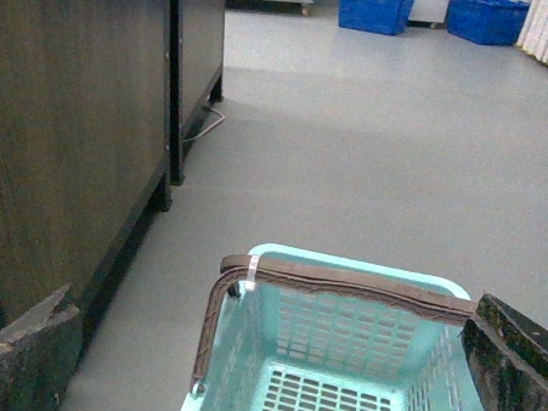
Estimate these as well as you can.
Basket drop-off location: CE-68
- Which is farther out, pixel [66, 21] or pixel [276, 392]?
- Pixel [276, 392]
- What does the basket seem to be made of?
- Plastic
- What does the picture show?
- A pale green plastic basket with a brown-wrapped handle sits on a grey floor near dark wood-look panels, with blue containers in the background.
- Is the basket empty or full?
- It looks empty
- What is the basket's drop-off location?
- The basket's drop-off location is CE-68.
